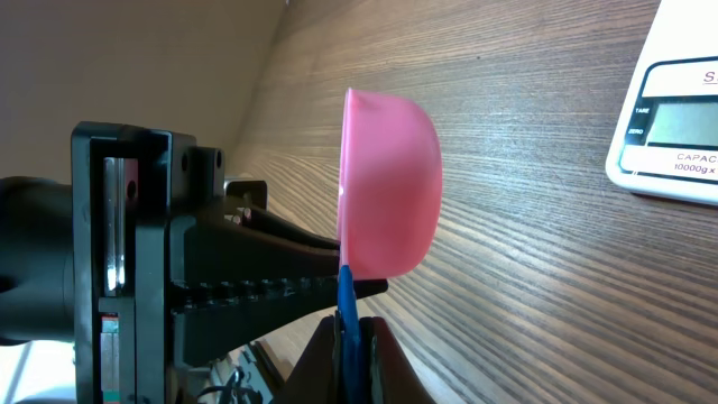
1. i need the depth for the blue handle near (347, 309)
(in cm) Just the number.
8.9
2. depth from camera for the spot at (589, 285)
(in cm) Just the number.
19.1
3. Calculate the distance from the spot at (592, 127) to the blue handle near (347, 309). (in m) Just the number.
0.200
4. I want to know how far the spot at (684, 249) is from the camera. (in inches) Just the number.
6.5
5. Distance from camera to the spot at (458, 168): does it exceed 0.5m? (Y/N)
N.
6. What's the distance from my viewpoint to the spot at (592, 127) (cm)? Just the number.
21.2
